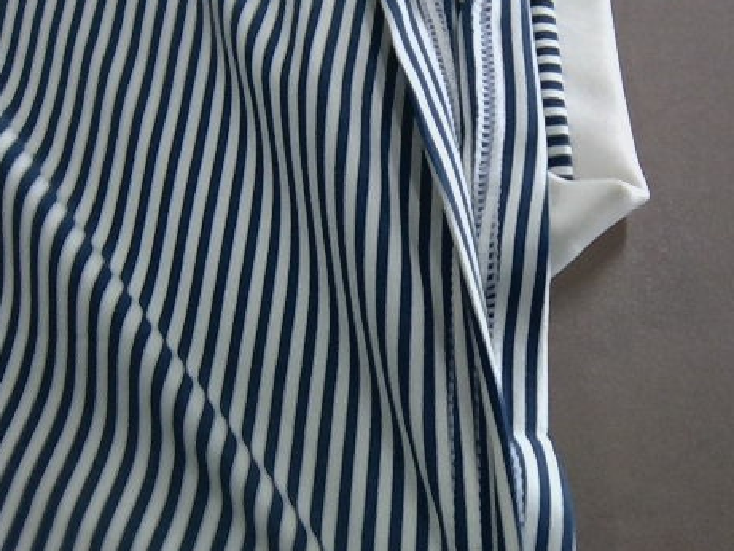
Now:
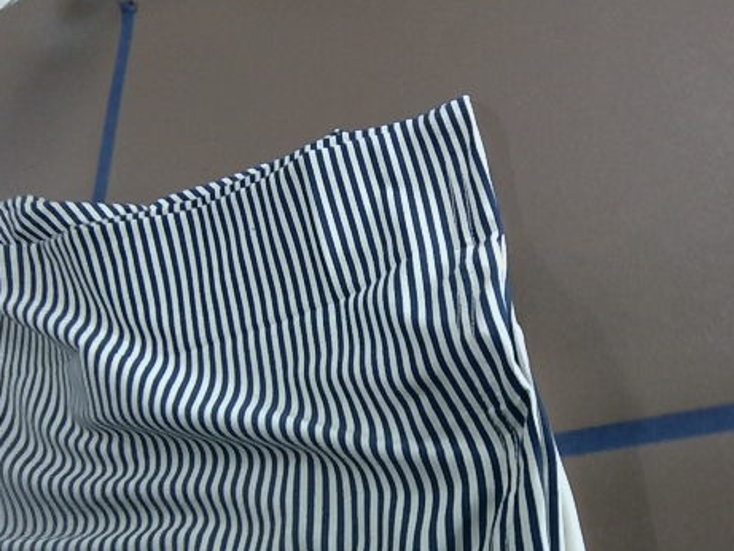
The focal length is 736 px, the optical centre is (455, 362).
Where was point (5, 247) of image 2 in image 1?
out of view
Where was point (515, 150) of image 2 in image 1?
out of view
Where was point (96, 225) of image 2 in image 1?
out of view
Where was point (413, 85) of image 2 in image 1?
out of view
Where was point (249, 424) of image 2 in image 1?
out of view
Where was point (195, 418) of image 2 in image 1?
out of view
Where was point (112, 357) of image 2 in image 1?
out of view
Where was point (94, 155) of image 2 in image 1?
out of view
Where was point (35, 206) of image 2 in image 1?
out of view
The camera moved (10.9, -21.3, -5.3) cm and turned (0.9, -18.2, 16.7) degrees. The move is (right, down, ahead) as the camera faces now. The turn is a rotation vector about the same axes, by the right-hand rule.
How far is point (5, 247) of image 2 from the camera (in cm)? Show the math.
In image 1: out of view, so can't triangulate
Estimated depth ≈ 40.3 cm
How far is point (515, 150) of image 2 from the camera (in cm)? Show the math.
In image 1: out of view, so can't triangulate
Estimated depth ≈ 33.4 cm
